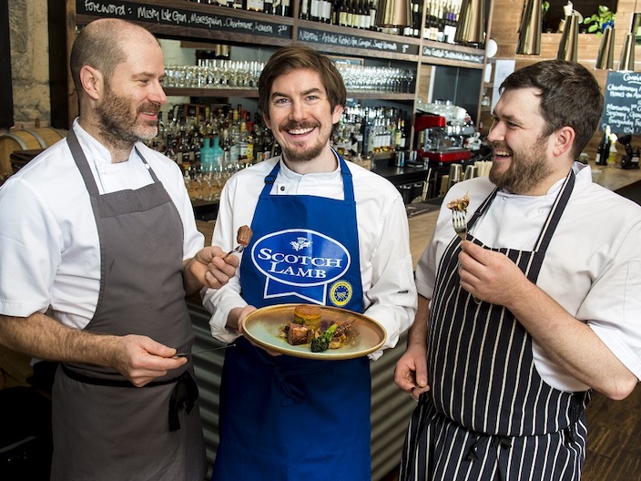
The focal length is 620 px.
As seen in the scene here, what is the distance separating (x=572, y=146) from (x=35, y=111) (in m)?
3.29

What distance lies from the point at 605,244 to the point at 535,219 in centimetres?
20

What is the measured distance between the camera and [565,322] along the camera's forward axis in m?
1.49

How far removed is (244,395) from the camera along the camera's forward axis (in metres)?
2.00

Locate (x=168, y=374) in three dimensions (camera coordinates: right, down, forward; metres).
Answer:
(-0.46, 0.41, 1.90)

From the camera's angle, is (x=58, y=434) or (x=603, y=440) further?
(x=603, y=440)

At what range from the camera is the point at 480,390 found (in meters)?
1.70

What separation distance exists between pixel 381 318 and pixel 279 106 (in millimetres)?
729

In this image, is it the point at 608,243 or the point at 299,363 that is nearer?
the point at 608,243

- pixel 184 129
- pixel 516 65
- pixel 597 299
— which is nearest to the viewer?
pixel 597 299

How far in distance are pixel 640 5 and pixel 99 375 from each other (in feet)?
28.3

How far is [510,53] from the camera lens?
925 centimetres

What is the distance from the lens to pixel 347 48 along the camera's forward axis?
579 cm

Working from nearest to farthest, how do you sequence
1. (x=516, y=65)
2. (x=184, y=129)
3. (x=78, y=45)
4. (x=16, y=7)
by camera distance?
(x=78, y=45), (x=16, y=7), (x=184, y=129), (x=516, y=65)

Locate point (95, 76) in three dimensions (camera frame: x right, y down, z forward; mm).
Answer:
(-651, -472, 1794)

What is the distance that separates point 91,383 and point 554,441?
1.29 metres

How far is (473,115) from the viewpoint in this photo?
8.78 m

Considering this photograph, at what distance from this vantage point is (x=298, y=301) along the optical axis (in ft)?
6.43

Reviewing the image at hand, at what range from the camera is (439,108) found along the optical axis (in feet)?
24.8

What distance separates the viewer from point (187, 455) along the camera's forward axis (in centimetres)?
202

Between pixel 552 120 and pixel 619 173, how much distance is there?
5688mm

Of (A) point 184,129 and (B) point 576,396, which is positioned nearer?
(B) point 576,396

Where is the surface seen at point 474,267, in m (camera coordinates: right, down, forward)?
(0.37, 0.07, 1.52)
